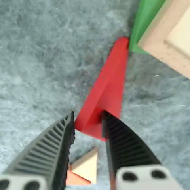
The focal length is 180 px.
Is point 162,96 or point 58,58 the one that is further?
point 162,96

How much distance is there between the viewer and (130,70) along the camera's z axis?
0.12m

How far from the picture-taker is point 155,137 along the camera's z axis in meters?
0.15

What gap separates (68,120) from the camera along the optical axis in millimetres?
111

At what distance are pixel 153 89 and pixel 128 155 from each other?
0.181ft

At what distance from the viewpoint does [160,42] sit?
10.1 centimetres

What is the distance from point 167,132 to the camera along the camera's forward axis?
148mm

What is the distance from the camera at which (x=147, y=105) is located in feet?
0.43

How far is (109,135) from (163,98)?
2.10 inches

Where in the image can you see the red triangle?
(106, 92)

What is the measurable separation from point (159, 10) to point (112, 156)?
82 millimetres

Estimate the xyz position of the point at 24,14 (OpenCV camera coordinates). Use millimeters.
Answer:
(-36, -41, 92)

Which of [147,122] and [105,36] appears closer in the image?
[105,36]

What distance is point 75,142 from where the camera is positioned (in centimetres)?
14.6

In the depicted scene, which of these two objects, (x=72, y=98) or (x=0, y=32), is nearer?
(x=0, y=32)

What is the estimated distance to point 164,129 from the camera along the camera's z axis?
0.15 meters

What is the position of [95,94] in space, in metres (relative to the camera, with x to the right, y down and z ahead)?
(0.000, -0.001, 0.112)

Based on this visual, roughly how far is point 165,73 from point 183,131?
6.1cm
